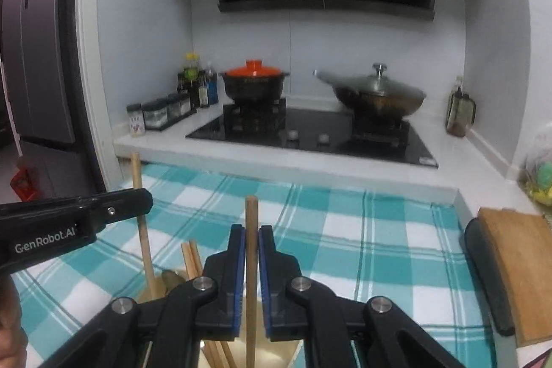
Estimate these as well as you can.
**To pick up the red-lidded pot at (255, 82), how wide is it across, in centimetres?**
19.9 centimetres

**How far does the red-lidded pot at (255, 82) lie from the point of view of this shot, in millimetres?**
799 millimetres

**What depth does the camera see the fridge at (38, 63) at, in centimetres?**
74.9 centimetres

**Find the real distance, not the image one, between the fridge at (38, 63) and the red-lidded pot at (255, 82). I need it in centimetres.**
90.0 centimetres

